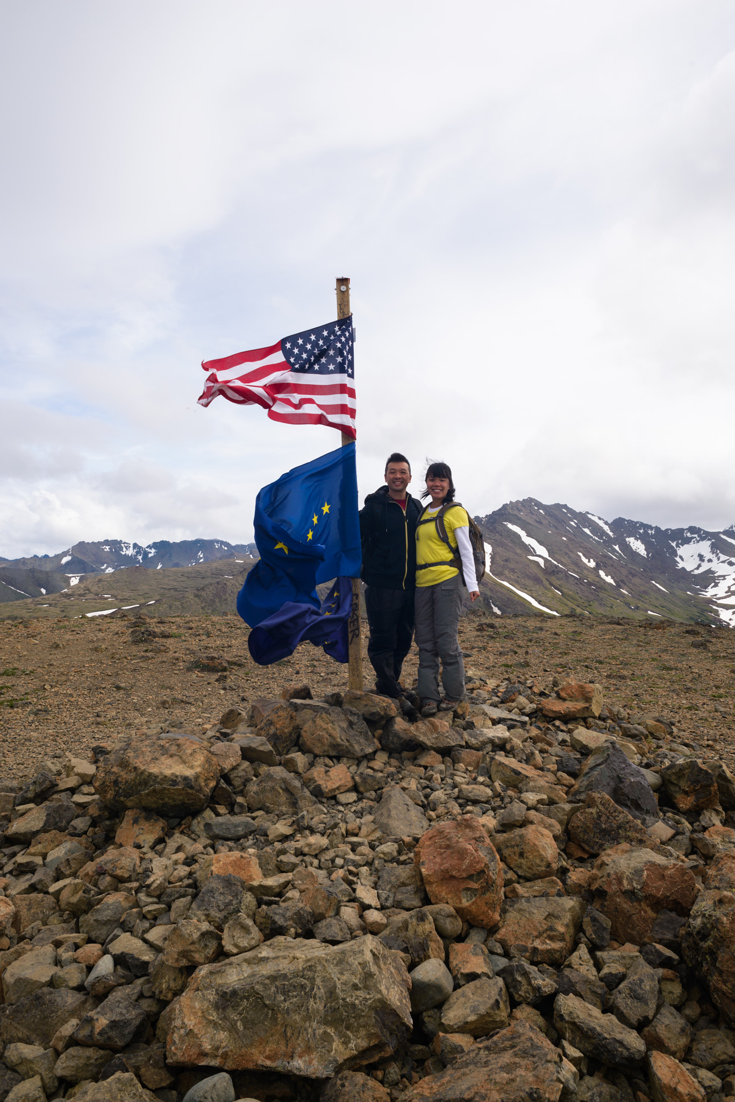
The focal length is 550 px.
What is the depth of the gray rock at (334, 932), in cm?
482.0
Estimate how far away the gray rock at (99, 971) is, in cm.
458.6
